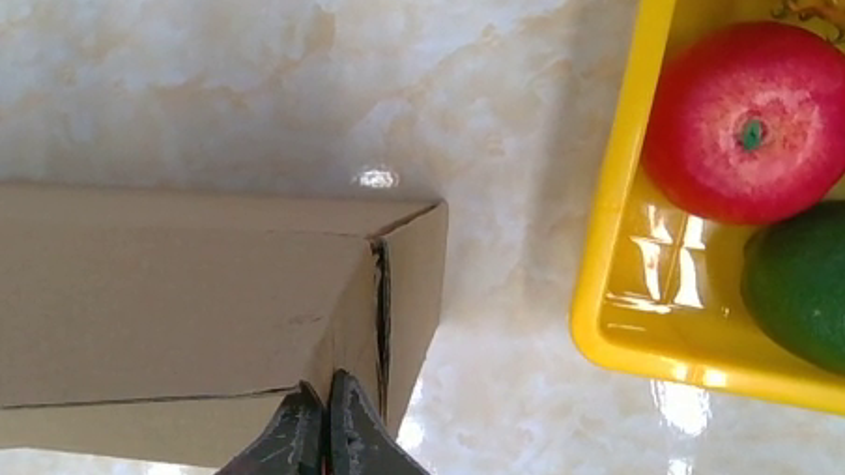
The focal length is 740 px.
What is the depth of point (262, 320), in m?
0.154
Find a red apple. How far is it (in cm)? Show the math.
Position in the image: (761, 107)
Endpoints: (732, 220), (781, 24)
Span in pixels = sqrt((781 - 732)^2 + (220 - 24)^2) = 202 px
Actual span: about 7.0 cm
Depth = focal length * actual span / span in pixels = 740 * 7.0 / 202 = 25.6 cm
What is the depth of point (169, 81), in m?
0.366
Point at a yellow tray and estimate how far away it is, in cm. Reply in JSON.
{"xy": [657, 307], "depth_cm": 33.2}
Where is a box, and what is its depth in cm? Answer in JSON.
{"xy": [167, 358], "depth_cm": 14.7}
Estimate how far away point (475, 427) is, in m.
0.364
